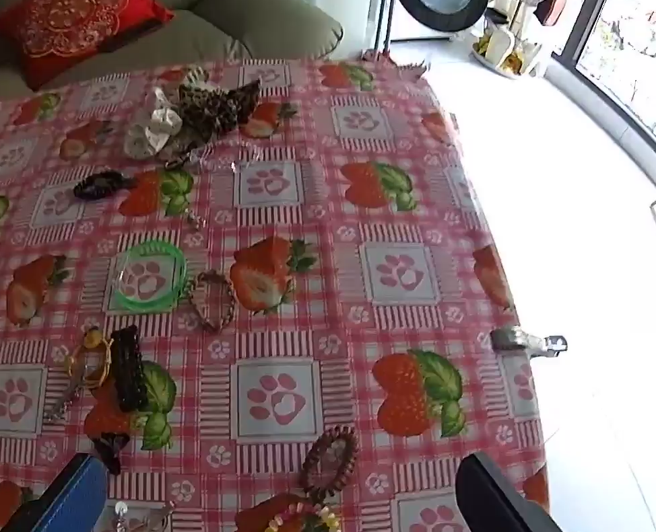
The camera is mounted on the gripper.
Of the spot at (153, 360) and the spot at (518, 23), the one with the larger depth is the spot at (518, 23).
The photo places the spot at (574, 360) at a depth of 1047 mm.
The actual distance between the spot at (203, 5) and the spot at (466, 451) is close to 1290 mm.
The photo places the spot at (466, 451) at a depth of 321 mm.
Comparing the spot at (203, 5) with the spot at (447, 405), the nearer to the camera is the spot at (447, 405).
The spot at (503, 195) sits 1371 mm from the camera.
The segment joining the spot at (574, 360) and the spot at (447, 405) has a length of 952 mm.
